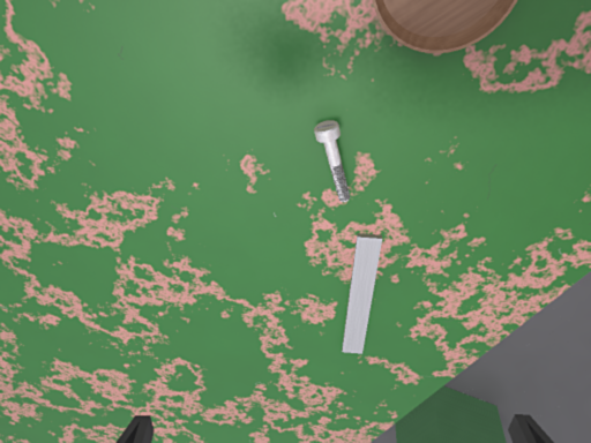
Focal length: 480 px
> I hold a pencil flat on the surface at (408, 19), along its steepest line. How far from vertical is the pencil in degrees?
90
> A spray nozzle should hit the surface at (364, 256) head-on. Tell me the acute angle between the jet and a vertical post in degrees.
0
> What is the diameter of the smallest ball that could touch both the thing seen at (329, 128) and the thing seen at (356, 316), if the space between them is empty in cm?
2.8
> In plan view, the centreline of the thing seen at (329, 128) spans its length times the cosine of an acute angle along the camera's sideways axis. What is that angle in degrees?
75
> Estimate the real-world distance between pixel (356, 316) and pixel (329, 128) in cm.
13.6
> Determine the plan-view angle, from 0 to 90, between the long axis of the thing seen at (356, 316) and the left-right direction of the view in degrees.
89
